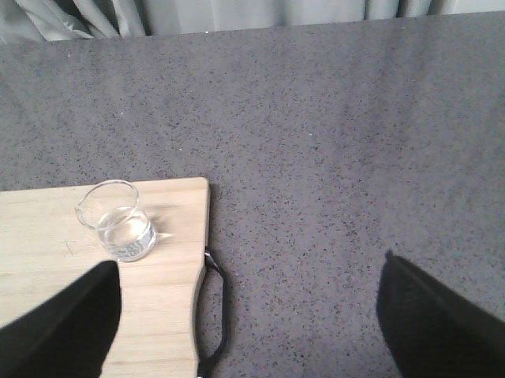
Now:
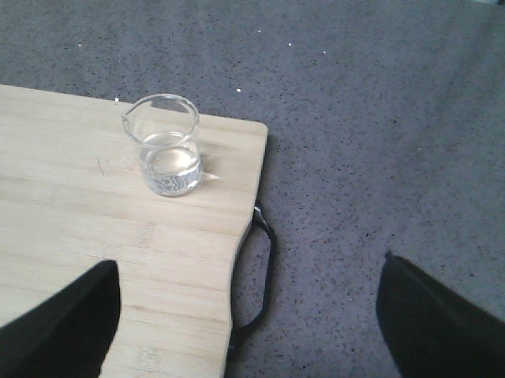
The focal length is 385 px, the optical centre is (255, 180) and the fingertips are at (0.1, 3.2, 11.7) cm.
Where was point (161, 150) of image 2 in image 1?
[114, 227]
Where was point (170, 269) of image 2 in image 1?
[140, 324]
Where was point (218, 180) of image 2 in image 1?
[171, 237]
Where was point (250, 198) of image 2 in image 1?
[200, 247]
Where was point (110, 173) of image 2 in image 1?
[78, 252]
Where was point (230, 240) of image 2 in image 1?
[187, 288]
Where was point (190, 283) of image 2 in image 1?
[158, 332]
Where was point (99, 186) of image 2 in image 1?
[70, 266]
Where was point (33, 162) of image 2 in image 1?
[12, 258]
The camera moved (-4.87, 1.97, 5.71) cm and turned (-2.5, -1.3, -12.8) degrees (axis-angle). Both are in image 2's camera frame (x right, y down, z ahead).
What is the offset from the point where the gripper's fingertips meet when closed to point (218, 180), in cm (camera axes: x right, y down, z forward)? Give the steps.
Match in image 1: (171, 237)
Lens distortion: small
Without the rotation = (171, 237) rotated by (2.5, 1.3, 12.8) degrees = (172, 201)
Disparity in x = 172 − 218 = -46 px
Pixels from centre = 172 − 255 = -83 px
Depth = (focal length × move right − pixels from centre × move ahead) ÷ disparity = (385 × (-4.87) − (-83) × 5.71) ÷ (-46) = (-1874.95 − (-473.93)) ÷ (-46) = -1401.02 ÷ (-46) = 30.5 cm
Right of the camera = (x − centre x) × depth ÷ focal length = (218 − 255) × 30.5 ÷ 385 = -2.9 cm
Down from the camera = (y − centre y) × depth ÷ focal length = (180 − 180) × 30.5 ÷ 385 = 0.0 cm
From the fingertips = (right, down, depth) − fingertips = (-2.9, 0.0, 30.5) − (0.1, 3.2, 11.7) = (-3.0, -3.2, 18.8) cm
Between the fingers? no
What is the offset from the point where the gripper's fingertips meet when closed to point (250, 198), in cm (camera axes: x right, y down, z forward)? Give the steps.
Match in image 1: (200, 247)
Lens distortion: small
Without the rotation = (200, 247) rotated by (2.5, 1.3, 12.8) degrees = (198, 217)
Disparity in x = 198 − 250 = -52 px
Pixels from centre = 198 − 255 = -57 px
Depth = (focal length × move right − pixels from centre × move ahead) ÷ disparity = (385 × (-4.87) − (-57) × 5.71) ÷ (-52) = (-1874.95 − (-325.47)) ÷ (-52) = -1549.48 ÷ (-52) = 29.8 cm
Right of the camera = (x − centre x) × depth ÷ focal length = (250 − 255) × 29.8 ÷ 385 = -0.4 cm
Down from the camera = (y − centre y) × depth ÷ focal length = (198 − 180) × 29.8 ÷ 385 = 1.4 cm
From the fingertips = (right, down, depth) − fingertips = (-0.4, 1.4, 29.8) − (0.1, 3.2, 11.7) = (-0.5, -1.8, 18.1) cm
Between the fingers? no
